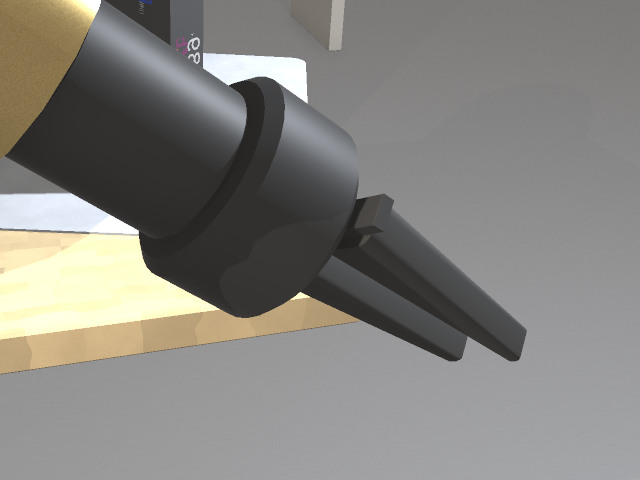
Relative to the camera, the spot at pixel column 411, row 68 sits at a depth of 2.9 m.
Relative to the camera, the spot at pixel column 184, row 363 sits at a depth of 1.5 m.
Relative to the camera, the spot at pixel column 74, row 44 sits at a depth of 0.3 m.
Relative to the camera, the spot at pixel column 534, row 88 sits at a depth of 2.8 m.
